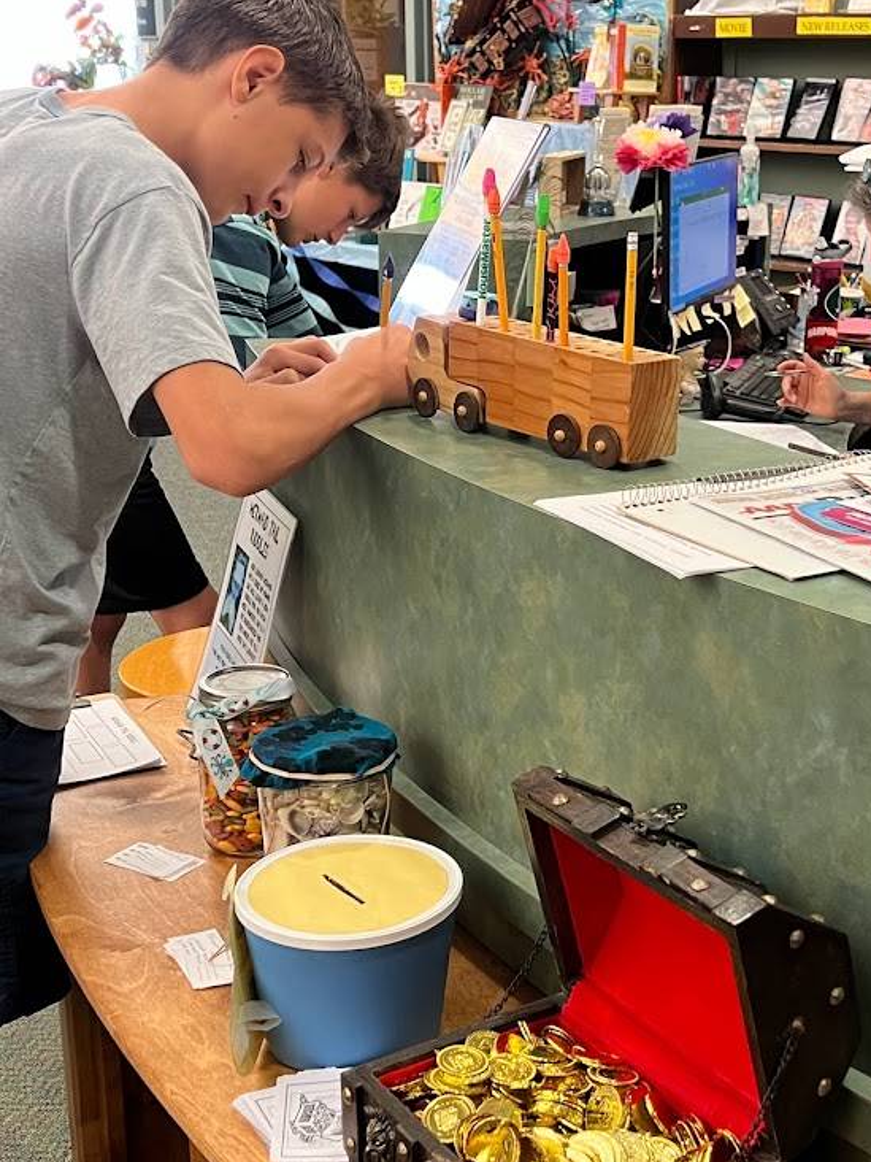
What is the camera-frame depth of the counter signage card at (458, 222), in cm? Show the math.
Edges: (519, 121), (411, 327)
Real size across the line of sight ~ 39.1 cm
Apparent size = sqrt((519 - 411)**2 + (327 - 121)**2) = 233 px
Focal length ~ 1490 px
Depth = focal length * real size / apparent size = 1490 * 39.1 / 233 = 250.0 cm
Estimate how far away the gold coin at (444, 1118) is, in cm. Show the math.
Edges: (466, 1095), (436, 1138)
Real size across the line of sight ~ 3.9 cm
Apparent size = sqrt((466 - 436)**2 + (1138 - 1095)**2) = 52 px
Depth = focal length * real size / apparent size = 1490 * 3.9 / 52 = 111.8 cm
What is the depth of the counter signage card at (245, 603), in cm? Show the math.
Edges: (268, 491), (223, 669)
Real size across the line of sight ~ 23.8 cm
Apparent size = sqrt((268 - 223)**2 + (669 - 491)**2) = 184 px
Depth = focal length * real size / apparent size = 1490 * 23.8 / 184 = 192.7 cm
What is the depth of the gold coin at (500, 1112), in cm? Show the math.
Edges: (479, 1106), (523, 1118)
Real size across the line of sight ~ 3.4 cm
Apparent size = sqrt((523 - 479)**2 + (1118 - 1106)**2) = 46 px
Depth = focal length * real size / apparent size = 1490 * 3.4 / 46 = 110.1 cm
